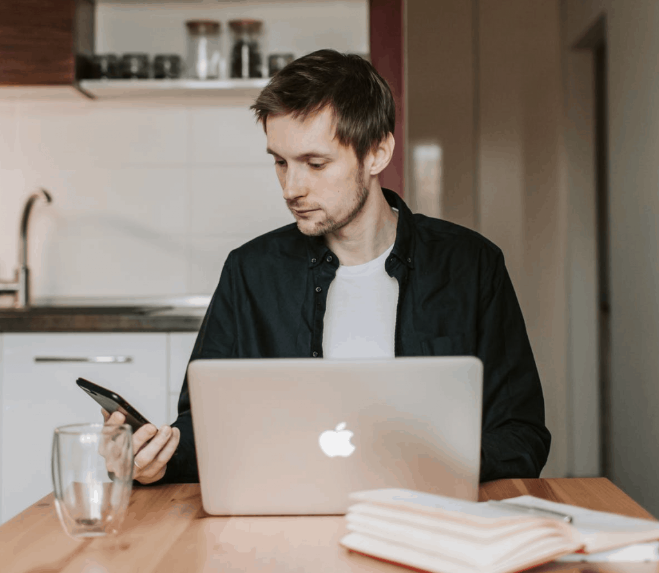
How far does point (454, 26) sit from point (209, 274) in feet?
5.93

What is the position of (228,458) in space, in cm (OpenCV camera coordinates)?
(-12, 20, 86)

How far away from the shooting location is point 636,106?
7.68 ft

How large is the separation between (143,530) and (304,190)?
2.56ft

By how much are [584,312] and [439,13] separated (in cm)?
163

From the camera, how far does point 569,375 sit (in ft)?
11.4

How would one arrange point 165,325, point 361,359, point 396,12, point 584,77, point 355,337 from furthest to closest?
point 584,77 → point 396,12 → point 165,325 → point 355,337 → point 361,359

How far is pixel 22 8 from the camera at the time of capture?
2619mm

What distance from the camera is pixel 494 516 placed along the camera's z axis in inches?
26.8

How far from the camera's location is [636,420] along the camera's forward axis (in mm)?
2367

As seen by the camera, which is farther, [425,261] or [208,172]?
[208,172]

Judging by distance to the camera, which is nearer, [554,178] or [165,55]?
[165,55]

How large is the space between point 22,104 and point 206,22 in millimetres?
814

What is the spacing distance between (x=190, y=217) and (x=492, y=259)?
5.21 ft

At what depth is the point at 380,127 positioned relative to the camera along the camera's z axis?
5.13 feet

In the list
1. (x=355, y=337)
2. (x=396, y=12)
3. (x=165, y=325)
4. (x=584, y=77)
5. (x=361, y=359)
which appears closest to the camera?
(x=361, y=359)

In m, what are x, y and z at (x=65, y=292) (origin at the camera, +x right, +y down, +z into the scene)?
(-1.04, 0.02, 2.86)

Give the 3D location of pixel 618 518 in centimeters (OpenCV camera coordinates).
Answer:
(31, 25, 79)

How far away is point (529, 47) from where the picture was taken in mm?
3547

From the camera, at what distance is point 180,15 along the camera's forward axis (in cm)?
289

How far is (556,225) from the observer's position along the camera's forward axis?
11.5 feet

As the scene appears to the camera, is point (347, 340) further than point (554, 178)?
No

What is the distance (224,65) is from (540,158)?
162cm
